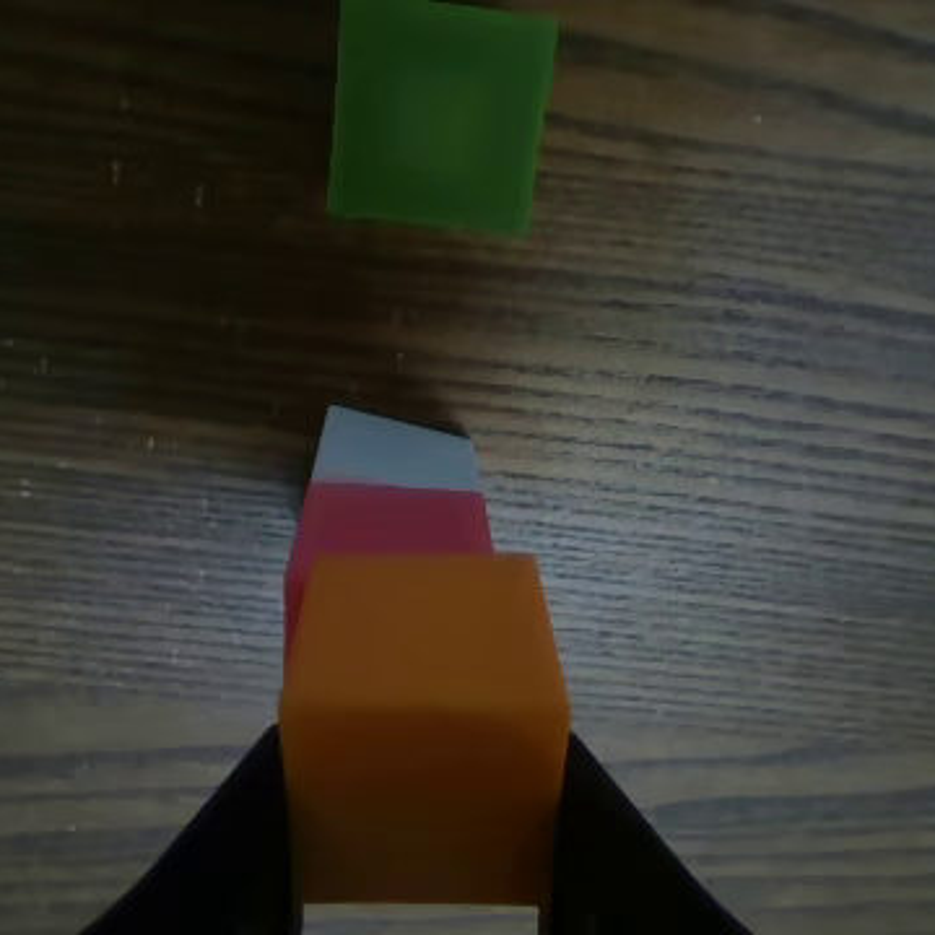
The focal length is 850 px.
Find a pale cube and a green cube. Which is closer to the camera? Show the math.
Pale cube: at (396, 448), depth ≈ 13.5 cm
Green cube: at (440, 110), depth ≈ 10.2 cm
Depths: 10.2 < 13.5
Closer to the camera: green cube
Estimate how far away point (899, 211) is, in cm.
13.3
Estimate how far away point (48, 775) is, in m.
0.173
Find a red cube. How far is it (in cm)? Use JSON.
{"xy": [388, 528], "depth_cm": 11.0}
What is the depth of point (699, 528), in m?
0.154
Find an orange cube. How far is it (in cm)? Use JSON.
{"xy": [422, 728], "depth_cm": 7.7}
